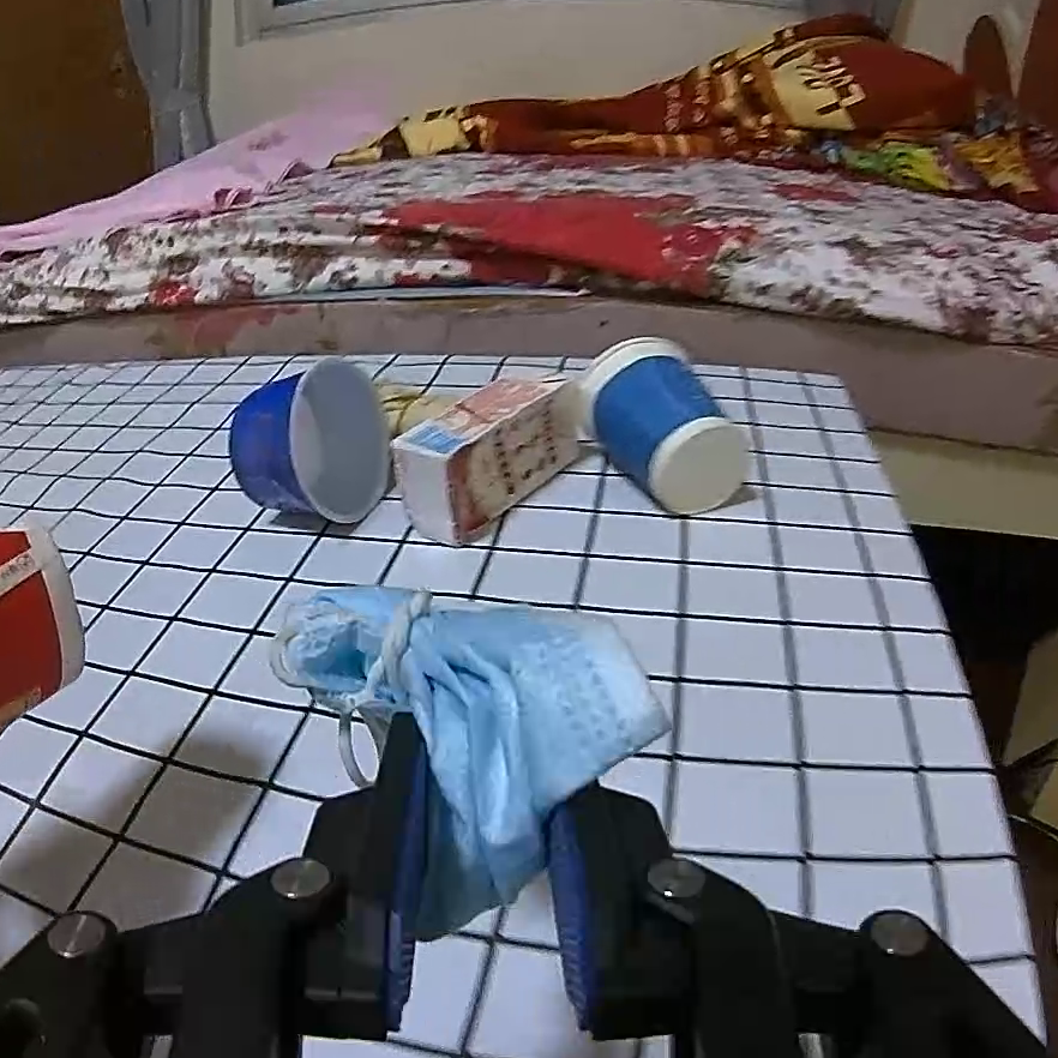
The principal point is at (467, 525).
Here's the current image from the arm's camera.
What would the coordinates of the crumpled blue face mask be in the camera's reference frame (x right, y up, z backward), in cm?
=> [0.3, -2.1, -10.5]
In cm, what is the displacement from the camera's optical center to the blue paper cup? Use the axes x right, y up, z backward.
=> [8.9, 5.9, -34.1]
